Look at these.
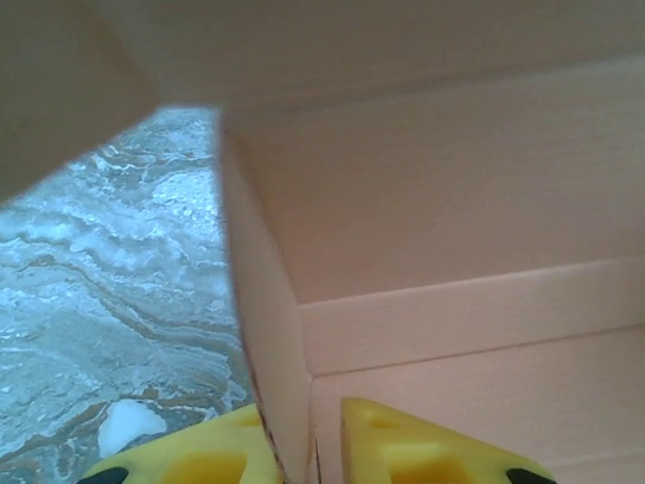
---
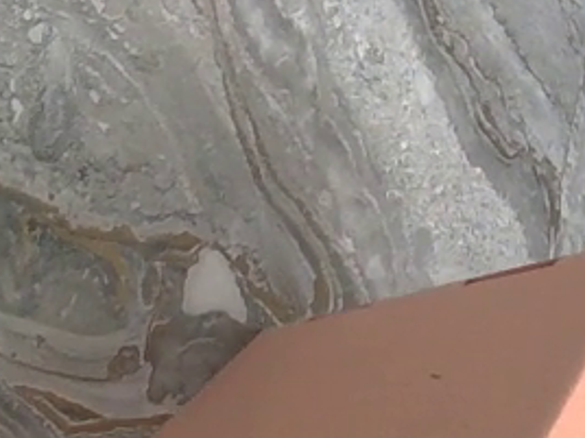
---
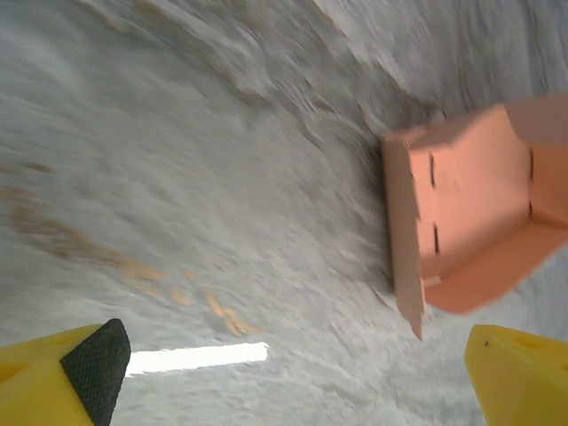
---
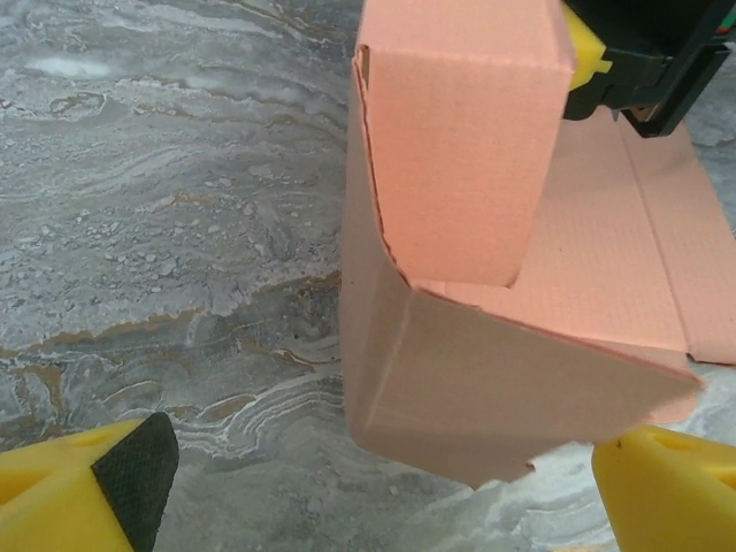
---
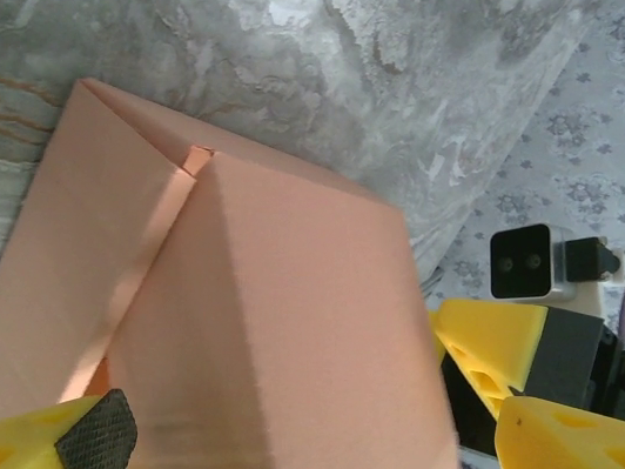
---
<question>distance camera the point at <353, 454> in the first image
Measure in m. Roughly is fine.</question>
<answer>Approximately 0.07 m</answer>
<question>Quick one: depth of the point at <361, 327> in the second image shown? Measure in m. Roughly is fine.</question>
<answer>Approximately 0.19 m</answer>
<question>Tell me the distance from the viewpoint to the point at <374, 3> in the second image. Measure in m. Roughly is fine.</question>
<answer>Approximately 0.29 m</answer>
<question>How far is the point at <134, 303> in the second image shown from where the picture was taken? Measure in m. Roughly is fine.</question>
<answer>Approximately 0.19 m</answer>
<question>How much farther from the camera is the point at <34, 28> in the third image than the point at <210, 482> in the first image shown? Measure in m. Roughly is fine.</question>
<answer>0.03 m</answer>
